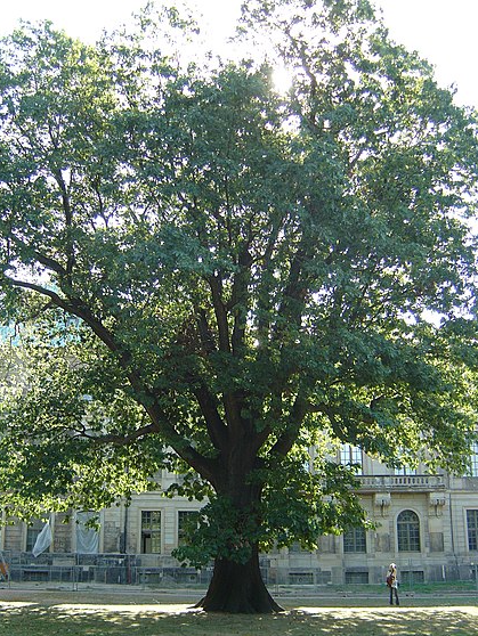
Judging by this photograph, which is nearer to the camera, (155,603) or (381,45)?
(381,45)

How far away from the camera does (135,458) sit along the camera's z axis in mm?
26525

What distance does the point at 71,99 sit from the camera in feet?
69.7

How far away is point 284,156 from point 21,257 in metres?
6.85

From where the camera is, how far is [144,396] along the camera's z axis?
21.8m

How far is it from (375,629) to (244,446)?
6187mm

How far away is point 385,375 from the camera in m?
19.2

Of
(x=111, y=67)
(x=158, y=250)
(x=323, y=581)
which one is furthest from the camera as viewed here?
(x=323, y=581)

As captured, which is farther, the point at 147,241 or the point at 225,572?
the point at 225,572

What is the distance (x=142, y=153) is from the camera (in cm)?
2064

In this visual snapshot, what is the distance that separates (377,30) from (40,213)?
9.84 meters

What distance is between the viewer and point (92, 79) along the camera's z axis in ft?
71.5

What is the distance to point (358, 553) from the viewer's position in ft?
164

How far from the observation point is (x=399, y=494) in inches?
1967

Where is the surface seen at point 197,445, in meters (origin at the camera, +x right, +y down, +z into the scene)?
(-1.20, 3.73, 24.76)

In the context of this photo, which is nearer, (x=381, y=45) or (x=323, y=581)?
(x=381, y=45)

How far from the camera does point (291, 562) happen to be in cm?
4933

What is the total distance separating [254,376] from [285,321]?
1612 millimetres

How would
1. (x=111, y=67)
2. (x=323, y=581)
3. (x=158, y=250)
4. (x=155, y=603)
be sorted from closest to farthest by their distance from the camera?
1. (x=158, y=250)
2. (x=111, y=67)
3. (x=155, y=603)
4. (x=323, y=581)

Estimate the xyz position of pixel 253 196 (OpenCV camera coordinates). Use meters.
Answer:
(0.35, -2.84, 19.82)

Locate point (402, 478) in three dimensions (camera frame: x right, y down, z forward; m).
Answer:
(9.62, 9.46, 49.92)

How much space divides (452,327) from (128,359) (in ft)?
27.1

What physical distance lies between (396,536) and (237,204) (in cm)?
3412
